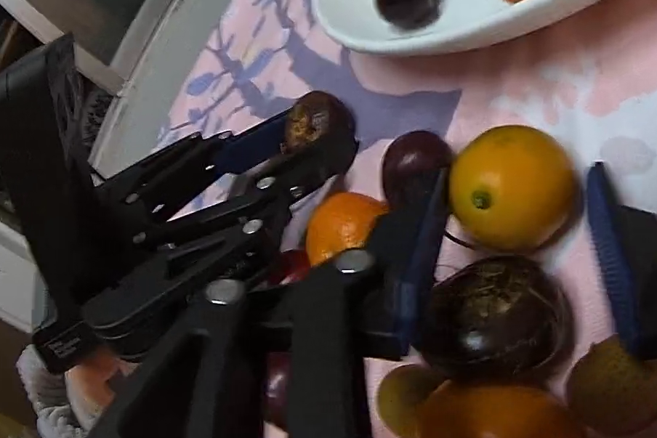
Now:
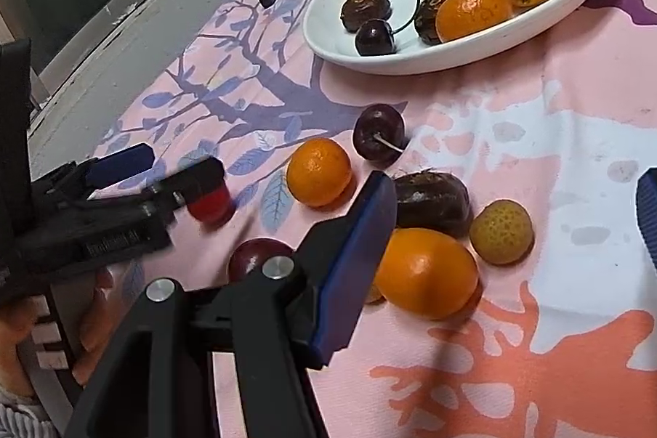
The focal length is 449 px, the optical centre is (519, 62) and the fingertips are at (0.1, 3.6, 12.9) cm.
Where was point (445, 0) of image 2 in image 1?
out of view
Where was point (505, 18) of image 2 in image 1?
out of view
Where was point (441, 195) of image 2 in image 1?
[511, 345]
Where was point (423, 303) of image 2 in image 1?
out of view
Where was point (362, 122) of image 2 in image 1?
[388, 171]
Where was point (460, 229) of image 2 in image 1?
[552, 366]
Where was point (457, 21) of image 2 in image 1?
out of view
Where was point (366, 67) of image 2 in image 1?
[391, 53]
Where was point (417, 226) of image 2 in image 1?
[481, 385]
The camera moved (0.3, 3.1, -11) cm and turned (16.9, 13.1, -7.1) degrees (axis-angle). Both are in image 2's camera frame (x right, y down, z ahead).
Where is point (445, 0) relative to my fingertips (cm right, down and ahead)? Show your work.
In image 1: out of view, so can't triangulate
Estimated depth ≈ 28.9 cm
Right of the camera = (x − centre x) × depth / focal length = (445 − 519) × 28.9 / 449 = -4.8 cm
Down from the camera = (y − centre y) × depth / focal length = (0 − 62) × 28.9 / 449 = -4.0 cm
From the fingertips = (right, down, depth) − fingertips = (-4.8, -4.0, 28.9) − (0.1, 3.6, 12.9) = (-4.9, -7.6, 16.0) cm
Between the fingers? no
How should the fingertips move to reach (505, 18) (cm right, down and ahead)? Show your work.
In image 1: out of view, so can't triangulate
Estimated depth ≈ 25.1 cm
Right of the camera = (x − centre x) × depth / focal length = (505 − 519) × 25.1 / 449 = -0.8 cm
Down from the camera = (y − centre y) × depth / focal length = (18 − 62) × 25.1 / 449 = -2.5 cm
From the fingertips = (right, down, depth) − fingertips = (-0.8, -2.5, 25.1) − (0.1, 3.6, 12.9) = (-0.9, -6.1, 12.2) cm
Between the fingers? no
